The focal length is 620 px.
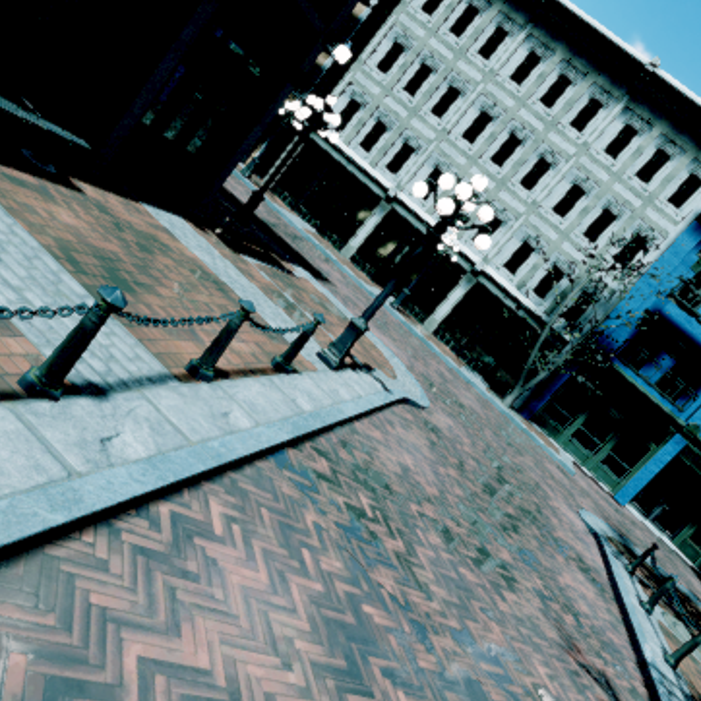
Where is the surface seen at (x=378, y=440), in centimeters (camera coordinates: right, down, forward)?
(42, 130, 886)

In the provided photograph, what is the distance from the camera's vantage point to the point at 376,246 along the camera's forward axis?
27589 millimetres

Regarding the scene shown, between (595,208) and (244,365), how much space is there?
71.9 ft

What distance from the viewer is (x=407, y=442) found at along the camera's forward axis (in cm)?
987

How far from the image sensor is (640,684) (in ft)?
25.9

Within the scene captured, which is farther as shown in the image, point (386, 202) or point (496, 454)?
point (386, 202)

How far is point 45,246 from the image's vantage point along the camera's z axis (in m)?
6.13

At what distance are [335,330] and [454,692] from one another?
859 centimetres

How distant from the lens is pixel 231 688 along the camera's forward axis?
3275 millimetres

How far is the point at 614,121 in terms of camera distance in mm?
24893

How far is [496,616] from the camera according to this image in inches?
256

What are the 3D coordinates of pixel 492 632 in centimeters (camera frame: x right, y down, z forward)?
(145, 285, 611)

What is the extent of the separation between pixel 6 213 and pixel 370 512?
15.1 feet

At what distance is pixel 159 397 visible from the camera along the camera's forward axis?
16.7ft

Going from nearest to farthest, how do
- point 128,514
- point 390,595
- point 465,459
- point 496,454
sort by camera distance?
1. point 128,514
2. point 390,595
3. point 465,459
4. point 496,454

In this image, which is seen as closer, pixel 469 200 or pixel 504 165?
pixel 469 200

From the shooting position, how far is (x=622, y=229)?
24617 mm

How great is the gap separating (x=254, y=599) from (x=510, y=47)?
27.1 m

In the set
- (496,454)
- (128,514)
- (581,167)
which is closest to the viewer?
(128,514)

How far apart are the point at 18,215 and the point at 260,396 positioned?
295cm

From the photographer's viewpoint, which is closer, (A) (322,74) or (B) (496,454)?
(B) (496,454)

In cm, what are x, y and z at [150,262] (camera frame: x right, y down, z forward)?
(-250, -110, 796)

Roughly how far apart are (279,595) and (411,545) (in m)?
2.59
